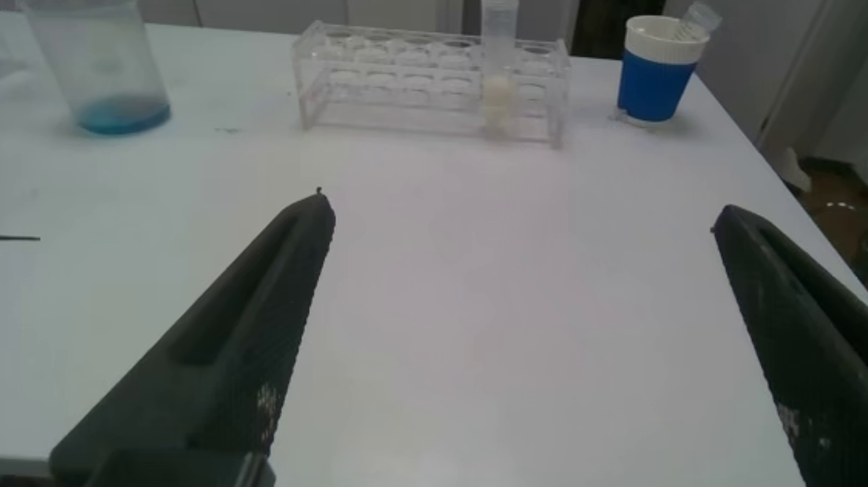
Is the cup neither left of the centre nor in the exact middle of the photo?
A) no
B) yes
B)
Copying the photo's arrangement of the cup and the test tube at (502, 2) onto a shelf, which side would the test tube occupy, left or right?
A) right
B) left
B)
